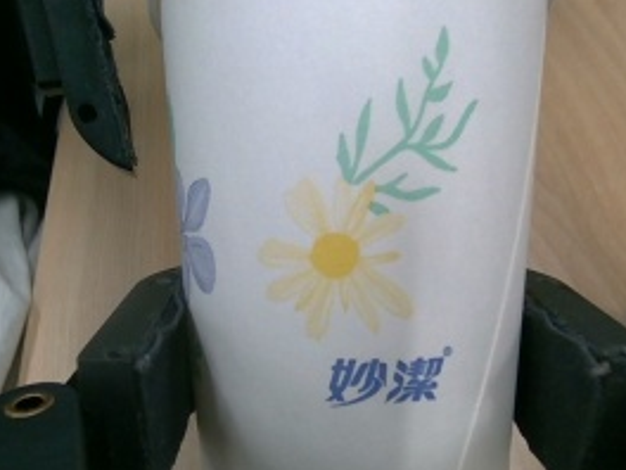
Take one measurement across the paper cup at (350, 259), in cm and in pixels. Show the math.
Actual span ≈ 5.1 cm
Edge pixels: (186, 259), (522, 259)
Span in the image = 522 − 186 = 336 px
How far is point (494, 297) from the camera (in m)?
0.07
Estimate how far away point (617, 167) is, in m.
0.25
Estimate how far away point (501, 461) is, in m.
0.09
